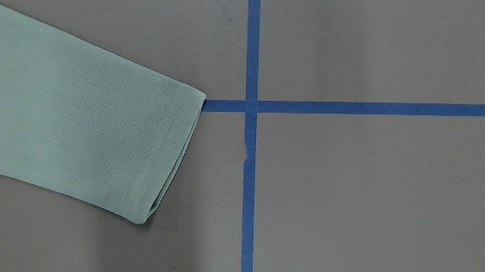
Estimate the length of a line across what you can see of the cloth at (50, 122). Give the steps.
Actual span: about 13.1 cm
Edges: (25, 182), (85, 41)
Span in pixels = sqrt((85 - 25)^2 + (182 - 41)^2) = 153 px
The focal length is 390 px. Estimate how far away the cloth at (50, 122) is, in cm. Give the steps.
Depth = focal length * actual span / span in pixels = 390 * 13.1 / 153 = 33.4 cm
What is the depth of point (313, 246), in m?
0.34
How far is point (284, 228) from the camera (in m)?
0.33
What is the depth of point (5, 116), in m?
0.34
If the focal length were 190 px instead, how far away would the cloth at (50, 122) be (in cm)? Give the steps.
Depth = focal length * actual span / span in pixels = 190 * 13.1 / 153 = 16.3 cm
